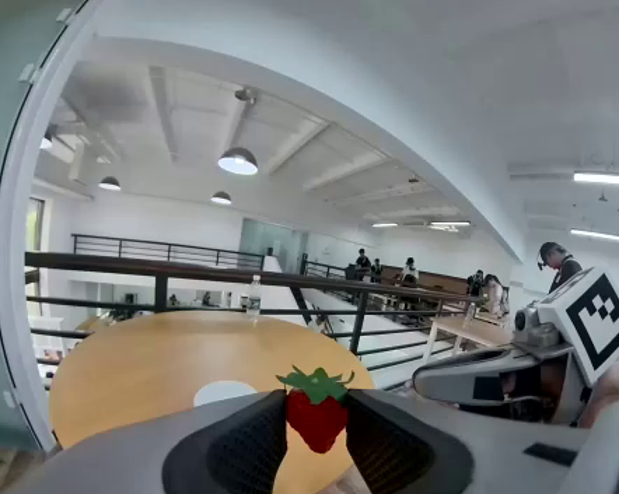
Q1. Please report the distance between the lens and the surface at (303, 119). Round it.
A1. 13 feet

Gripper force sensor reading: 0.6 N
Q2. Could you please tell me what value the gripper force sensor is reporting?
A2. The gripper force sensor is reporting 0.6 N.

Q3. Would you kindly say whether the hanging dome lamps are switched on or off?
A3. Switched on

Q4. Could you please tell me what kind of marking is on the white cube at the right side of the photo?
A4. A black-and-white square marker pattern

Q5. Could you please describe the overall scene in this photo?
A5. A gripper is in the foreground of a bright, white indoor space, holding a red object with a green leafy top above a rounded wooden table. Dark railings run behind the table, and several people are gathered in the background on the right. Dome lamps and long lights hang from the white ceiling.

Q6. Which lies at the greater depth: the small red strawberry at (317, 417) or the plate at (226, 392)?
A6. the plate

